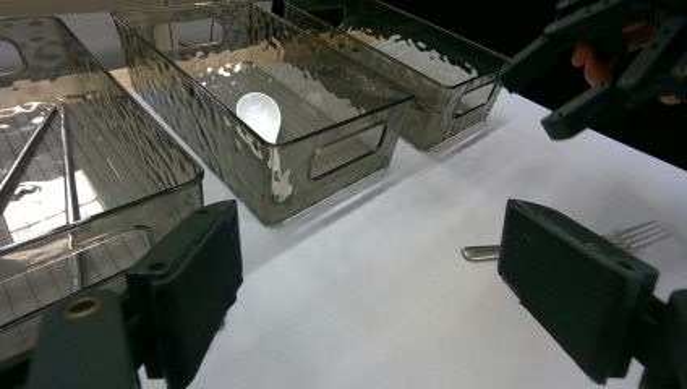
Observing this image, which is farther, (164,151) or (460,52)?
(460,52)

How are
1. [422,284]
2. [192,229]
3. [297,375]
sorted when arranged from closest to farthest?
[192,229]
[297,375]
[422,284]

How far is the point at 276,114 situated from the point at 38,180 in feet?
0.648

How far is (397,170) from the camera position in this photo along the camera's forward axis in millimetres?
349

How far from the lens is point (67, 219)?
0.239m

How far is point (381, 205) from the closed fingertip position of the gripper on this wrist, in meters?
0.196

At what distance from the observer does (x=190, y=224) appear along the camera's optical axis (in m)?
0.082

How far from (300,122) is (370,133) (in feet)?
0.254

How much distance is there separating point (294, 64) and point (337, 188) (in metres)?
0.182

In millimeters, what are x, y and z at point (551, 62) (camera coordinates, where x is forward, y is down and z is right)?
(266, -101, 159)

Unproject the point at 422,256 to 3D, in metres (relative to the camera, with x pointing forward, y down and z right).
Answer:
(0.273, 0.048, 0.061)

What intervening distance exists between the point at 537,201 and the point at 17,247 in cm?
38.8

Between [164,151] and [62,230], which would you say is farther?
[164,151]

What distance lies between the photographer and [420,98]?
35.3 centimetres

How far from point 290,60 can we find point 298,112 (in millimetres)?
63

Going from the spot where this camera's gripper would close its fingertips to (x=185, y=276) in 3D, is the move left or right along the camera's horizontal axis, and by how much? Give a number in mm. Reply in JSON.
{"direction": "left", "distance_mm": 40}

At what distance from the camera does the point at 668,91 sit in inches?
7.63

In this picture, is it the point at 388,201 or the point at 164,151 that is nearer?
the point at 164,151

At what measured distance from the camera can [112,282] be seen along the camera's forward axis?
7.20 inches

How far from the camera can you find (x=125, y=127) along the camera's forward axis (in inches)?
10.69

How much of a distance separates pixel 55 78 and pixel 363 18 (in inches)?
16.10

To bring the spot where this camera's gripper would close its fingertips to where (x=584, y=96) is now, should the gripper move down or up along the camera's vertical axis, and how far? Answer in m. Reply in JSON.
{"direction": "up", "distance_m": 0.068}

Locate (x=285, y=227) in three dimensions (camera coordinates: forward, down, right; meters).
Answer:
(0.271, 0.025, -0.044)

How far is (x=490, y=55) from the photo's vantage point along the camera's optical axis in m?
0.433

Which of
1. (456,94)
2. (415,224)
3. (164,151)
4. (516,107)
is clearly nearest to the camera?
(164,151)

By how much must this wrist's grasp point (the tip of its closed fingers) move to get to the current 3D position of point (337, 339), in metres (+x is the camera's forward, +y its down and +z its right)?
(0.100, 0.081, -0.013)

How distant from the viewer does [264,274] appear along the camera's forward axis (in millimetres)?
238
